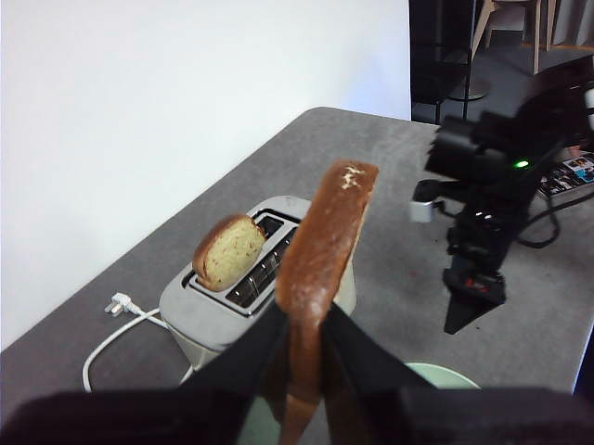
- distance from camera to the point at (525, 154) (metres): 0.382
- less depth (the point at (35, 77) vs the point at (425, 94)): point at (35, 77)
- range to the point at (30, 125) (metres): 0.654
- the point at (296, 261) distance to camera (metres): 0.114
